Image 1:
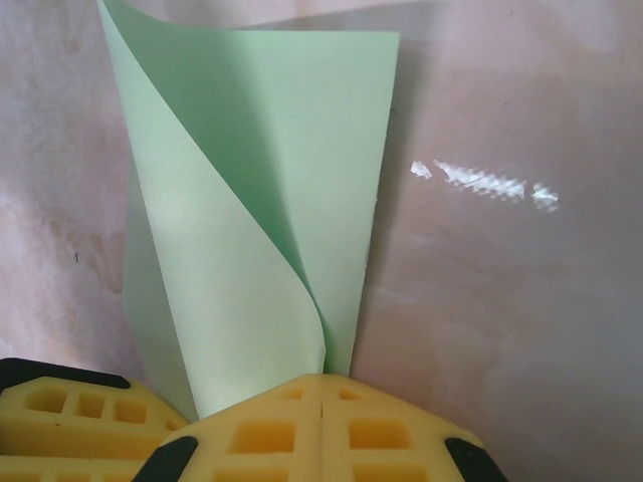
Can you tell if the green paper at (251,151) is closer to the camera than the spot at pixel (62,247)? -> Yes.
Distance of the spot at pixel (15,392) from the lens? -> 0.115 m.
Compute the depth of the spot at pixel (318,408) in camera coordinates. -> 0.073 m.
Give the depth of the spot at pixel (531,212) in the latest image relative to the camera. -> 0.063 m.
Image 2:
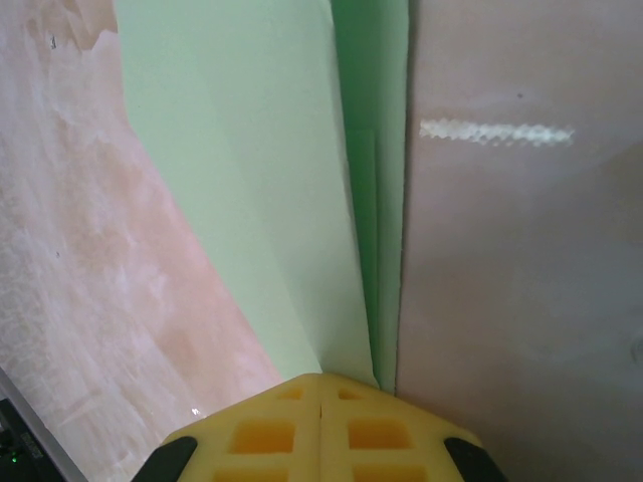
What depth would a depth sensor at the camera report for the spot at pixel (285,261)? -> 0.091 m.
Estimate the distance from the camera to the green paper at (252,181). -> 0.091 m.
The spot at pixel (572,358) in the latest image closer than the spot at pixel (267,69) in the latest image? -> Yes.
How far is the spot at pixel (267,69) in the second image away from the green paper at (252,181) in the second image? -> 0.024 m.
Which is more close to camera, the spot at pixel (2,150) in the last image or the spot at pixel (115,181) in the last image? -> The spot at pixel (115,181) in the last image.
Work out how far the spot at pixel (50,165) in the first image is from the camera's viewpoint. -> 0.159 m.
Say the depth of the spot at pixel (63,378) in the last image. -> 0.245 m.
